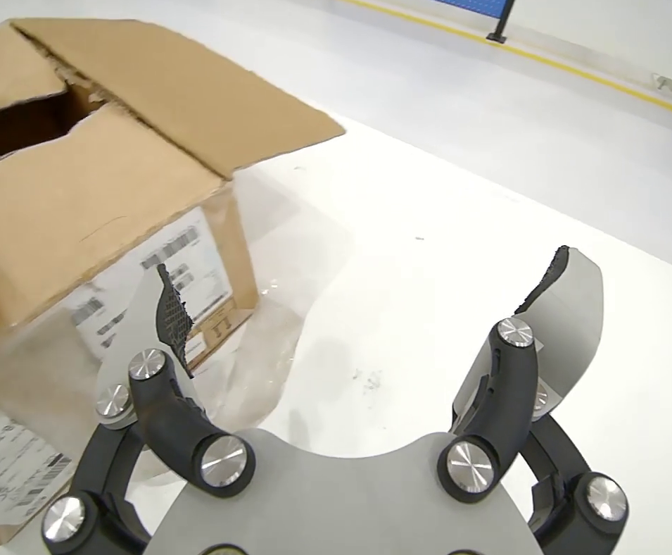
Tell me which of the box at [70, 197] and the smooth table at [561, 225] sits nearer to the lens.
the box
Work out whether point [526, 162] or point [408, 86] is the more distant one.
point [408, 86]
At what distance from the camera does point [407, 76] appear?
177.3 cm
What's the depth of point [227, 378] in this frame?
28.9 cm
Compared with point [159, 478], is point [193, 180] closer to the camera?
yes
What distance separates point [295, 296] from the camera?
33.0 cm
